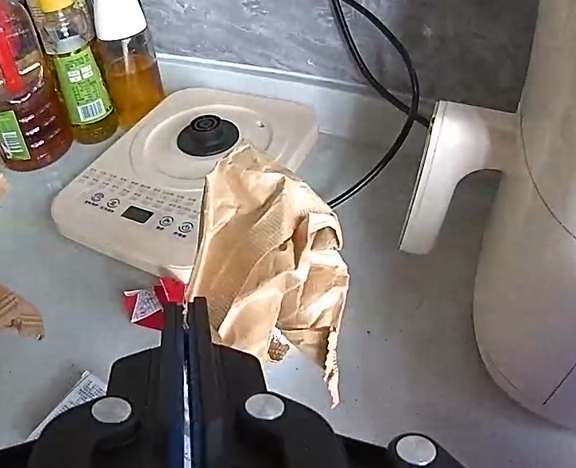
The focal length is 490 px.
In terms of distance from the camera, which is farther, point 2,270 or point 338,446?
point 2,270

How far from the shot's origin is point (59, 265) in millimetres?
365

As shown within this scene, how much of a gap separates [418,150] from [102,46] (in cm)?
32.0

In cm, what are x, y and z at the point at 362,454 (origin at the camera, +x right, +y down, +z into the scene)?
(1.5, 3.9, 8.0)

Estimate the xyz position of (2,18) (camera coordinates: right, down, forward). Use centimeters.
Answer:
(-25.5, -19.8, 36.2)

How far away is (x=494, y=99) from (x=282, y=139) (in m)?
0.194

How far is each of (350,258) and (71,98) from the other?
31.5 centimetres

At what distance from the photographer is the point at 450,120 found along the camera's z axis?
0.261m

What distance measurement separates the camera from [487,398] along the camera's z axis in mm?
279

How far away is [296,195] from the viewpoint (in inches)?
5.57

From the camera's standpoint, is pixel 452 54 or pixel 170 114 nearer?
pixel 452 54

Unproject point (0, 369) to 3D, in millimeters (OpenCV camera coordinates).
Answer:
(-196, 102, 295)

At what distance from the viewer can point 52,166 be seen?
0.462 metres

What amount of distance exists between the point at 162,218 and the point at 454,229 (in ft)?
0.751

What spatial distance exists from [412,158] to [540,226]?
239 mm

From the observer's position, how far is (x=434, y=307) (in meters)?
0.329

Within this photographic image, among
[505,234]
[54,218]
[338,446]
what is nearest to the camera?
[338,446]

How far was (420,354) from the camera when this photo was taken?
0.305 metres

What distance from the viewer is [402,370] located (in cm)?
29.8

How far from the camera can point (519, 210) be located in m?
0.233

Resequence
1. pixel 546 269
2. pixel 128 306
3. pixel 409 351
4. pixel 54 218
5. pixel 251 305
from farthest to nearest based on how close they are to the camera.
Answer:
pixel 54 218 → pixel 128 306 → pixel 409 351 → pixel 546 269 → pixel 251 305

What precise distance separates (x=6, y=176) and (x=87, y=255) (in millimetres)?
174

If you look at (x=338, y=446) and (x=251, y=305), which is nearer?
(x=338, y=446)
